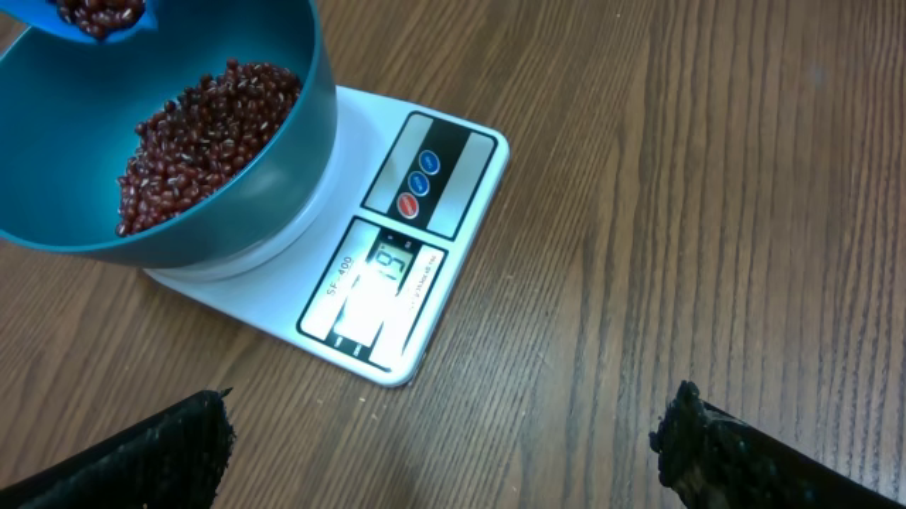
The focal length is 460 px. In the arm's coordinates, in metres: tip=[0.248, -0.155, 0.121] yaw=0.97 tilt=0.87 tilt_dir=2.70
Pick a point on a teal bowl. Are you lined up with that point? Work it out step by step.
Teal bowl: pixel (79, 89)
Where the gripper would land, going straight down: (503, 437)
Gap right in the picture ≈ -0.214 m
Gap up in the picture ≈ 0.171 m
Picture right, in the arm's axes = (cos(yaw), sin(yaw)) = (cos(0.97), sin(0.97)) = (0.565, 0.825)
Picture up, in the arm's axes = (-sin(yaw), cos(yaw)) = (-0.825, 0.565)
Move = gap right * picture right + gap up * picture up = -0.214 * (0.565, 0.825) + 0.171 * (-0.825, 0.565) = (-0.262, -0.080) m
Target = tip + move = (0.248, -0.155) + (-0.262, -0.080) = (-0.014, -0.235) m
Length of the move = sqrt((-0.262)^2 + (-0.080)^2) = 0.274 m
Lined up (within 0.02 m)? 0.274 >= 0.02, so no
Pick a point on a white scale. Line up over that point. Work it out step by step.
White scale: pixel (341, 284)
Where the gripper would land, going straight down: (503, 437)
Gap right in the picture ≈ -0.079 m
Gap up in the picture ≈ 0.072 m
Picture right, in the arm's axes = (cos(yaw), sin(yaw)) = (cos(0.97), sin(0.97)) = (0.565, 0.825)
Picture up, in the arm's axes = (-sin(yaw), cos(yaw)) = (-0.825, 0.565)
Move = gap right * picture right + gap up * picture up = -0.079 * (0.565, 0.825) + 0.072 * (-0.825, 0.565) = (-0.104, -0.024) m
Target = tip + move = (0.248, -0.155) + (-0.104, -0.024) = (0.144, -0.179) m
Length of the move = sqrt((-0.104)^2 + (-0.024)^2) = 0.107 m
Lined up already (within 0.02 m)? 0.107 >= 0.02, so no
